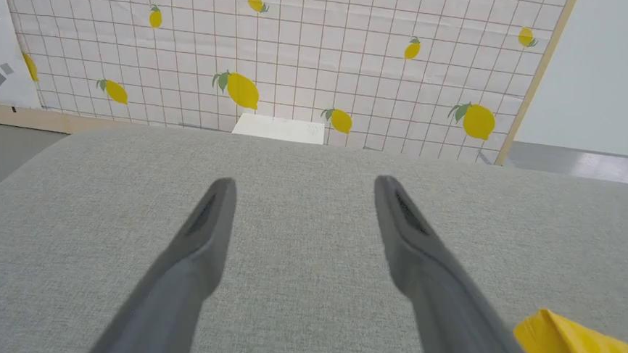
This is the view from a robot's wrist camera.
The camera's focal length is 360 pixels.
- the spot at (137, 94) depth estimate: 90.2 centimetres
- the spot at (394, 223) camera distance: 9.4 centimetres
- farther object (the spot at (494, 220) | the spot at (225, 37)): the spot at (225, 37)
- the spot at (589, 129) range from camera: 107.4 centimetres
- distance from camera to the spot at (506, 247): 28.5 centimetres
